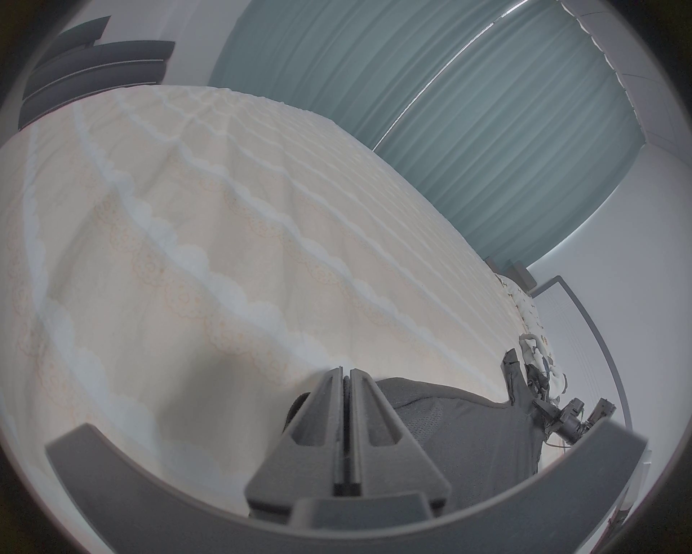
By my estimate, the point at column 182, row 324 is 7.1 cm from the camera.
The distance between the lens and the point at column 493, row 277 is 99.0 cm.
The straight-line distance between the point at column 420, row 367 and the point at column 199, row 329 is 16.7 cm.
From the lens, the point at column 488, row 198 is about 114.4 cm away.
From the lens, the point at column 456, row 328 is about 24.0 cm away.
By my estimate, the point at column 199, row 329 is 7.5 cm from the camera.
The camera's distance to the point at column 372, row 347 comes out to 13.3 cm.
The distance from the point at column 456, row 328 to the point at column 488, row 198 is 145.9 cm.
